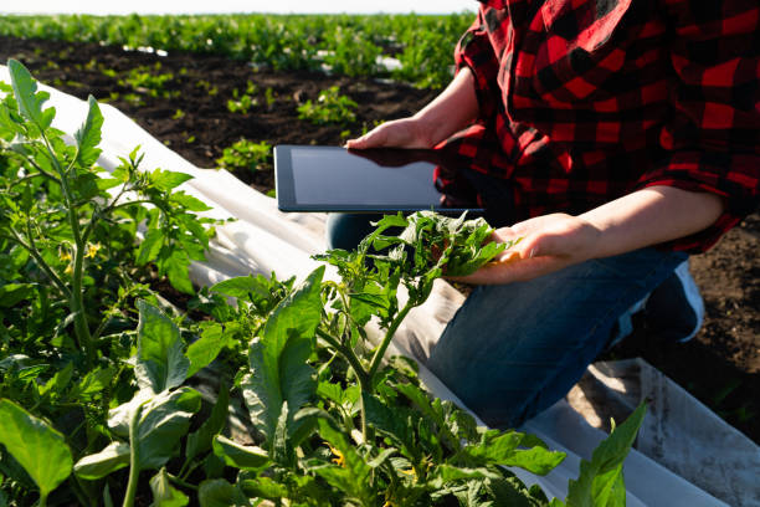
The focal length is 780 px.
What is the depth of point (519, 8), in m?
0.90
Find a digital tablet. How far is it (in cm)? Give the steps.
Position in the image: (359, 180)
Opposite edges: (275, 173), (476, 203)
Span in pixels = √((476 − 275)² + (203 − 173)²) = 203 px
True span ≈ 23.9 cm
Depth = focal length × true span / span in pixels = 780 × 23.9 / 203 = 91.8 cm
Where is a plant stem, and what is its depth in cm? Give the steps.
Position in the image: (78, 261)
Opposite edges: (41, 129), (91, 365)
Span in pixels = √((91 − 41)² + (365 − 129)²) = 241 px
True span ≈ 20.1 cm
Depth = focal length × true span / span in pixels = 780 × 20.1 / 241 = 65.1 cm
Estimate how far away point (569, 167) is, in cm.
91.5
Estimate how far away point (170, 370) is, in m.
0.52
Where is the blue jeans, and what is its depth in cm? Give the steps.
Position in the image: (537, 332)
Opposite edges: (437, 374), (686, 257)
Span in pixels = √((686 − 437)² + (374 − 257)²) = 275 px
True span ≈ 32.6 cm
Depth = focal length × true span / span in pixels = 780 × 32.6 / 275 = 92.5 cm
